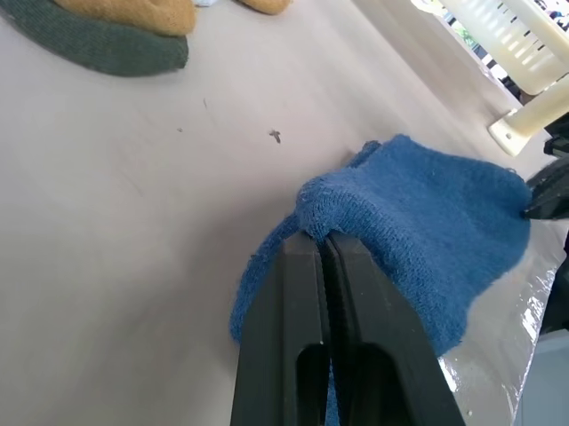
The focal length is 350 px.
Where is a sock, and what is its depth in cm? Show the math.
Pixel: (108, 48)
Endpoints: (83, 66), (96, 20)
Size in the image = √((96 - 83)² + (66 - 20)²) = 48 px
Real size ≈ 2.0 cm
Distance from the camera = focal length × real size / size in the image = 350 × 2.0 / 48 = 14.6 cm
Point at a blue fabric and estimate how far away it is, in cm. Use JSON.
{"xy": [437, 219], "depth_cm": 16.5}
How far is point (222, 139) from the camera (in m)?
0.16
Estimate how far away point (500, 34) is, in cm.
32.8
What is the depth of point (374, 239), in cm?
10.2
